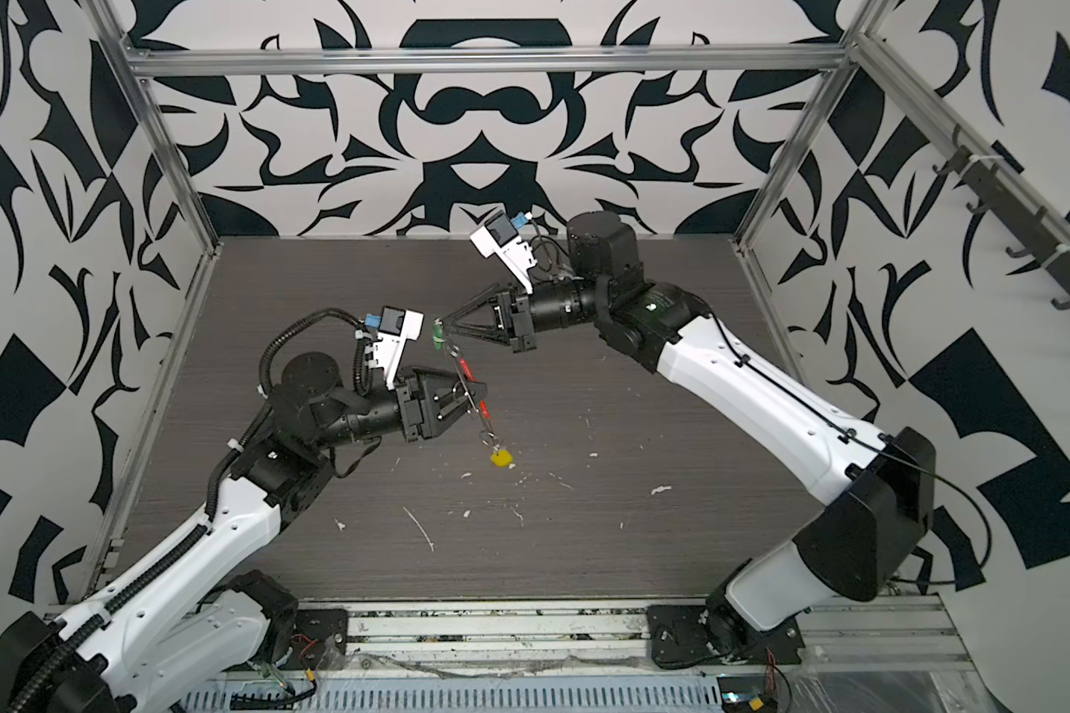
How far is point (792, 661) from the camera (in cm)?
72.8
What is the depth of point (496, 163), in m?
1.144
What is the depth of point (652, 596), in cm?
78.8
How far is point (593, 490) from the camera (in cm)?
88.7
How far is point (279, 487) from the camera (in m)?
0.547
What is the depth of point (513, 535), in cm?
85.1
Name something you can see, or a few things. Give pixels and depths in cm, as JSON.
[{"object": "white slotted cable duct", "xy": [682, 690], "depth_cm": 71.8}]
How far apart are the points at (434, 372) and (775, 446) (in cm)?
36.2
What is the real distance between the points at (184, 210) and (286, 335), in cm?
81.3
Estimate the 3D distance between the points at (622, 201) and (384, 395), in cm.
79.7
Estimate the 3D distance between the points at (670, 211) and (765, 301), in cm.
27.2
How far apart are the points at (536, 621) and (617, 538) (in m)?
0.170
